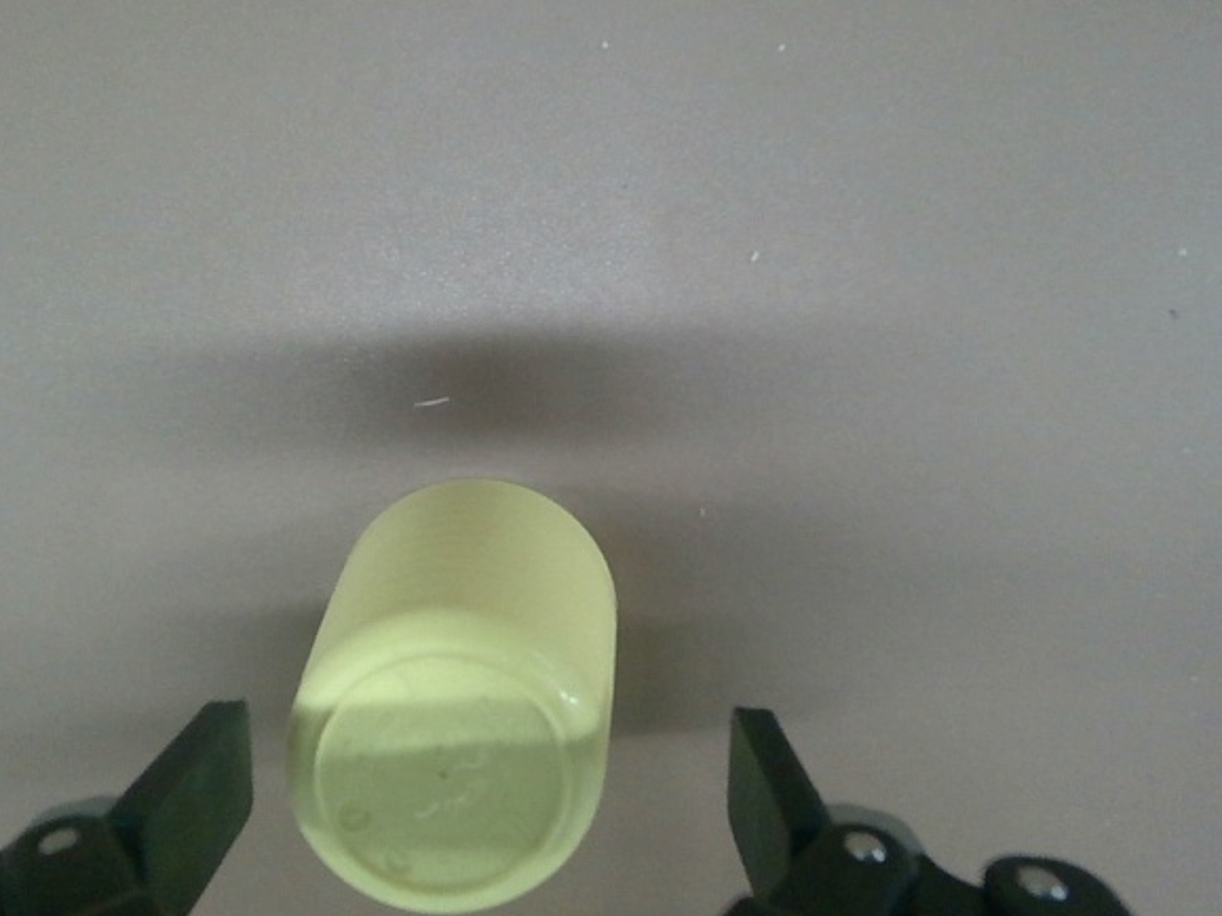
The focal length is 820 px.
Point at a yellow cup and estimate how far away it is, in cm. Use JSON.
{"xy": [454, 691], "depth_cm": 13.5}
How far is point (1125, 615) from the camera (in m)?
0.227
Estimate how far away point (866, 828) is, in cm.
10.7
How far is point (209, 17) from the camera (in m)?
0.204
